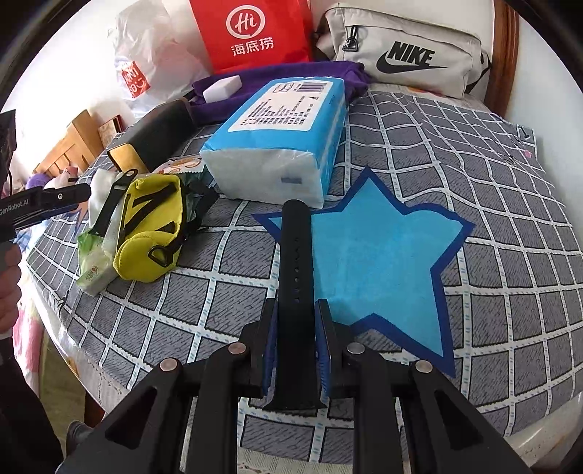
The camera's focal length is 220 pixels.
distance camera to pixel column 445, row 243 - 5.1in
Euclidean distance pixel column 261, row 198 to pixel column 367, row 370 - 5.8in
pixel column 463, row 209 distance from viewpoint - 5.6in
